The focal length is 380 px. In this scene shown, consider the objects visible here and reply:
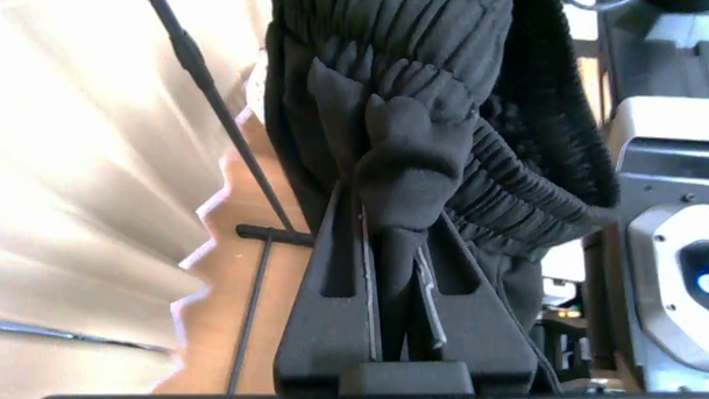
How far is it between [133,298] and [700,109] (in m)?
1.058

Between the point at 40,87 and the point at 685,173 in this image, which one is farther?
the point at 40,87

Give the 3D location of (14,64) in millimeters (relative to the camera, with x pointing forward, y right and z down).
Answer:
(565, -511, -203)

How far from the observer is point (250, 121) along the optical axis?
1460mm

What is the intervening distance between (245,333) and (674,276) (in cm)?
105.9

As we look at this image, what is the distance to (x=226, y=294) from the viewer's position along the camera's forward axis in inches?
46.72

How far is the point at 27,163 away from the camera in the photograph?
0.609 m

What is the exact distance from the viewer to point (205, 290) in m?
1.197

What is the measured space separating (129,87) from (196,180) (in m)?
0.374

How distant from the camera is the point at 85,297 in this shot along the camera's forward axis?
29.32 inches

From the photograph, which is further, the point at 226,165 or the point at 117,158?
the point at 226,165

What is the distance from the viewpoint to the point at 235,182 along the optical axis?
137.4cm

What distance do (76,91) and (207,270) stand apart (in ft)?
2.288

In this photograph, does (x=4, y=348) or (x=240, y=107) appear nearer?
(x=4, y=348)

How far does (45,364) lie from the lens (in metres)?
0.684

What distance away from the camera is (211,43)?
3.381ft

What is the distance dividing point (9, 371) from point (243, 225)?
0.713m

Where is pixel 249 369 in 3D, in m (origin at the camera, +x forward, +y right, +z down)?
(1.086, -0.301, 0.488)

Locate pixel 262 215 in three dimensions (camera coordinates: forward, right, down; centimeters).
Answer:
(130.3, -31.6, 5.5)

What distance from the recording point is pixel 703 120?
0.373 m

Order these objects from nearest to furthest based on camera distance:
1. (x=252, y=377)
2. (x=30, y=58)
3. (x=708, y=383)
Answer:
(x=708, y=383) → (x=30, y=58) → (x=252, y=377)

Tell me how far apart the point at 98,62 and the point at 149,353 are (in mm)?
712

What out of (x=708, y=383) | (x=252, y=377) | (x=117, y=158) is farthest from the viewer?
(x=252, y=377)
